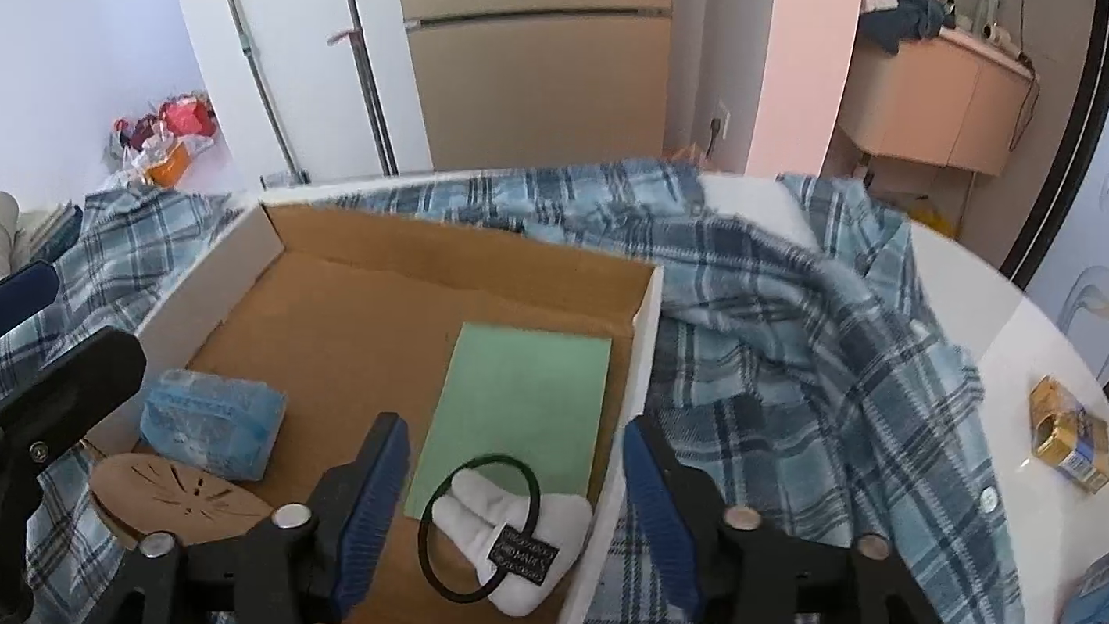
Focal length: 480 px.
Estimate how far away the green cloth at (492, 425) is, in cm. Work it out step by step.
Real size ≈ 6.9 cm
Edge pixels: (434, 416), (595, 442)
Size in the image = √((595 - 434)² + (442 - 416)²) = 163 px
Distance from the camera = focal length × real size / size in the image = 480 × 6.9 / 163 = 20.3 cm
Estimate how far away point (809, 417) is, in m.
0.182
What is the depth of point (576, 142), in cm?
99.0
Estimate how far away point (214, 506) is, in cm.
13.0
